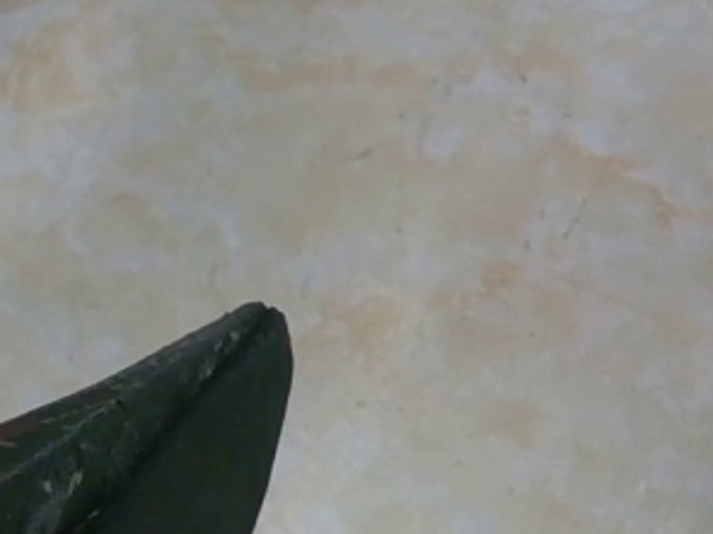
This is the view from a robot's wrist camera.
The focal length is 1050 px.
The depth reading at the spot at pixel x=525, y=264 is 35.3 centimeters.
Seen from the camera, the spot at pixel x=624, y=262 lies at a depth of 33.7 centimeters.
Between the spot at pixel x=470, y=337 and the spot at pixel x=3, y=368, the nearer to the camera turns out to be the spot at pixel x=470, y=337.
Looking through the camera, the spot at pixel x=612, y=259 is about 33.9 centimeters away.
